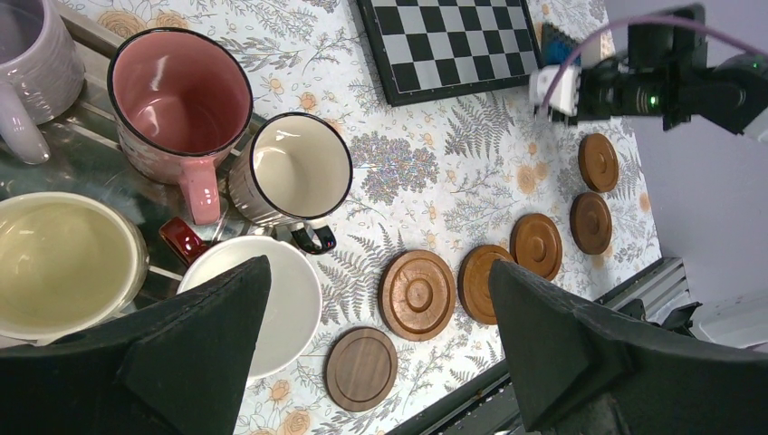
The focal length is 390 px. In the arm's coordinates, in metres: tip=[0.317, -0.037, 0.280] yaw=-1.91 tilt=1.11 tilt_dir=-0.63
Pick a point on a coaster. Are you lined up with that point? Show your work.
Coaster: pixel (417, 292)
Going straight down, the gripper lands at: (242, 278)
Gap right in the picture ≈ 0.205 m
Gap up in the picture ≈ -0.015 m
Picture right, in the arm's axes = (cos(yaw), sin(yaw)) = (cos(-1.91), sin(-1.91)) = (-0.333, -0.943)
Picture up, in the arm's axes = (-sin(yaw), cos(yaw)) = (0.943, -0.333)
Move = gap right * picture right + gap up * picture up = 0.205 * (-0.333, -0.943) + (-0.015) * (0.943, -0.333) = (-0.082, -0.188) m
Goal = tip + move = (0.317, -0.037) + (-0.082, -0.188) = (0.235, -0.225) m
Distance to move = sqrt((-0.082)^2 + (-0.188)^2) = 0.205 m
Lined up (within 0.02 m)? 0.205 >= 0.02, so no
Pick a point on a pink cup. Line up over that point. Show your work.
Pink cup: pixel (177, 81)
Going straight down, the gripper lands at: (242, 278)
Gap right in the picture ≈ -0.073 m
Gap up in the picture ≈ 0.158 m
Picture right, in the arm's axes = (cos(yaw), sin(yaw)) = (cos(-1.91), sin(-1.91)) = (-0.333, -0.943)
Picture up, in the arm's axes = (-sin(yaw), cos(yaw)) = (0.943, -0.333)
Move = gap right * picture right + gap up * picture up = -0.073 * (-0.333, -0.943) + 0.158 * (0.943, -0.333) = (0.173, 0.016) m
Goal = tip + move = (0.317, -0.037) + (0.173, 0.016) = (0.490, -0.021) m
Distance to move = sqrt(0.173^2 + 0.016^2) = 0.174 m
Lined up before moving (within 0.02 m)? 0.174 >= 0.02, so no
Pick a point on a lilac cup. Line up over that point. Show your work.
Lilac cup: pixel (41, 63)
Going straight down, the gripper lands at: (242, 278)
Gap right in the picture ≈ -0.151 m
Gap up in the picture ≈ 0.136 m
Picture right, in the arm's axes = (cos(yaw), sin(yaw)) = (cos(-1.91), sin(-1.91)) = (-0.333, -0.943)
Picture up, in the arm's axes = (-sin(yaw), cos(yaw)) = (0.943, -0.333)
Move = gap right * picture right + gap up * picture up = -0.151 * (-0.333, -0.943) + 0.136 * (0.943, -0.333) = (0.179, 0.097) m
Goal = tip + move = (0.317, -0.037) + (0.179, 0.097) = (0.496, 0.060) m
Distance to move = sqrt(0.179^2 + 0.097^2) = 0.204 m
Lined up before moving (within 0.02 m)? 0.204 >= 0.02, so no
